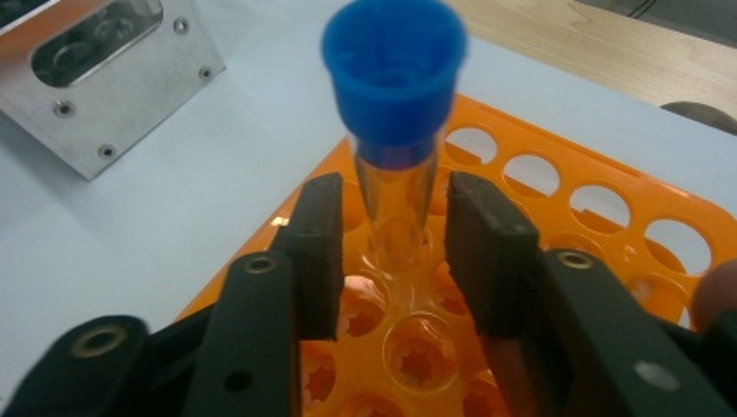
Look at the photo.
Q1. Range to the point at column 99, row 198? Round it.
A1. Depth: 0.19 metres.

Q2. From the viewpoint of this shot, is the point at column 468, row 360 under 0.04 metres away?
A2. No

Q3. How far off is the point at column 249, row 152 from whoever took this picture? Round it.
A3. Roughly 0.20 metres.

Q4. What distance is the point at column 230, row 235 from the camera at? Round it.
A4. 0.18 metres.

Q5. Need depth of the point at column 494, row 198 from the camera. Round it.
A5. I'd say 0.08 metres.

